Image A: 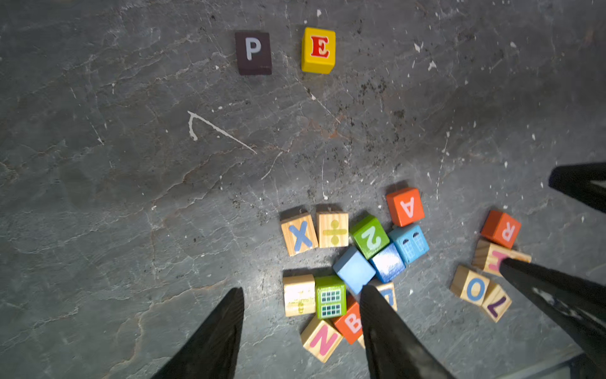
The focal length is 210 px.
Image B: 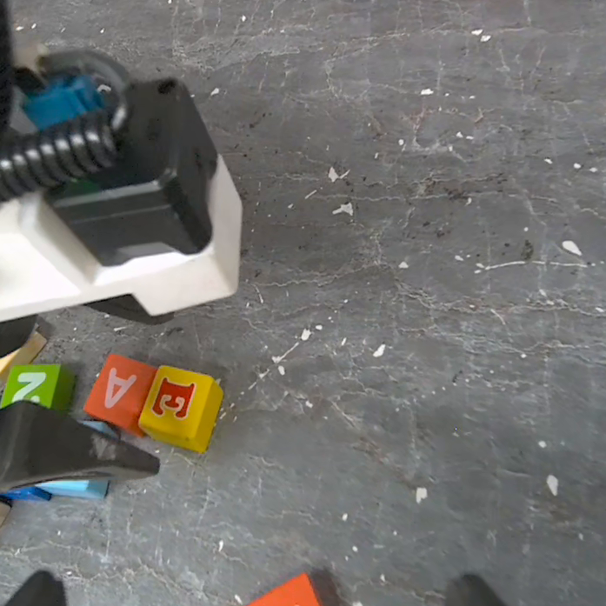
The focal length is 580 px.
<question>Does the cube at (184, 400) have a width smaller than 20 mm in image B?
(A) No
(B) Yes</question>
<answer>(A)</answer>
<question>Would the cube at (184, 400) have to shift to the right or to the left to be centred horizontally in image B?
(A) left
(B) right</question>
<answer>(B)</answer>
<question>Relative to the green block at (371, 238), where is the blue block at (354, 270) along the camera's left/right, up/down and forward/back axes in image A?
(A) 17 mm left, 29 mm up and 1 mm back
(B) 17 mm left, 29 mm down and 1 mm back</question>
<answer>(B)</answer>
